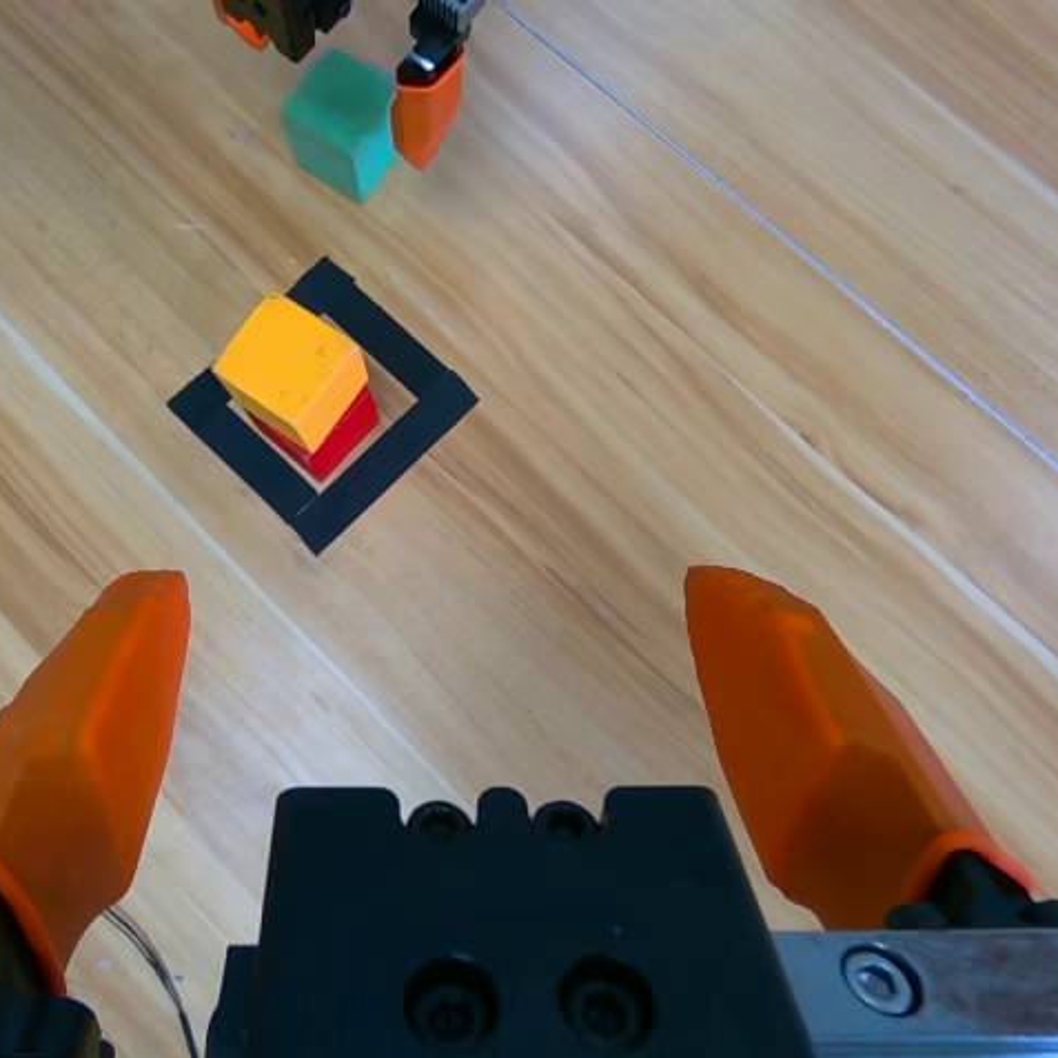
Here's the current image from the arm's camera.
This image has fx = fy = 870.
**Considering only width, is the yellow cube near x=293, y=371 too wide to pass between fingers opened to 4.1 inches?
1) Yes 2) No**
2

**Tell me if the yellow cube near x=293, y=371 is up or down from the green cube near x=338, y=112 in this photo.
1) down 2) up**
1

